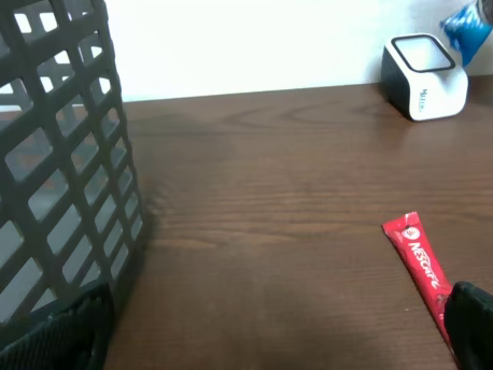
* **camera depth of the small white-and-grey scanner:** 45 cm
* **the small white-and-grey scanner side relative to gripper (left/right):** right
